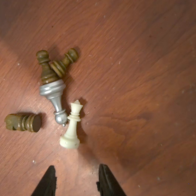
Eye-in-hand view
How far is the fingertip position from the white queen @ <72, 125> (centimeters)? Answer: Around 3.9cm, I'd say.
